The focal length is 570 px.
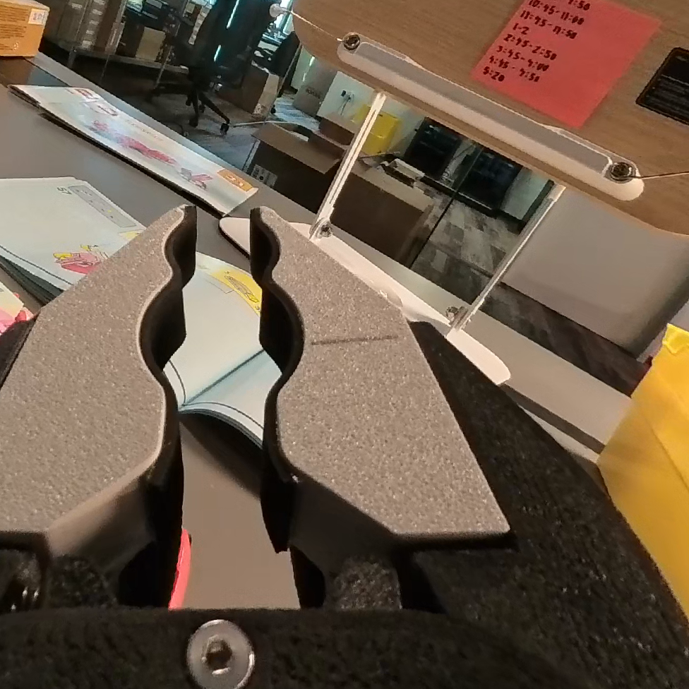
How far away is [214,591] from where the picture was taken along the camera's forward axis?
0.615 ft

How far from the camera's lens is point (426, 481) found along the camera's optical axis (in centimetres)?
7.7

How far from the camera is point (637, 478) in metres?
0.381

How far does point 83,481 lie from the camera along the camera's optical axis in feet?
0.221

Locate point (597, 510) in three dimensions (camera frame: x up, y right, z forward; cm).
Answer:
(-1.8, 2.7, 7.7)

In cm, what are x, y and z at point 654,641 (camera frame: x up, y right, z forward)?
(-2.7, 2.8, 6.7)

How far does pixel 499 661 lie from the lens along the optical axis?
0.058 meters

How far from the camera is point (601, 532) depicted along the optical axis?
2.96 inches

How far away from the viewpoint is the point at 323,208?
1.585ft

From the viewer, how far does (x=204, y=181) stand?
0.499 m

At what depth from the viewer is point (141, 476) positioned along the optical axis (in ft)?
0.227

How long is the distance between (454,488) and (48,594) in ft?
0.157

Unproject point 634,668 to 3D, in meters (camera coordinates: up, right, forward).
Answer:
(-0.029, 0.025, 0.065)
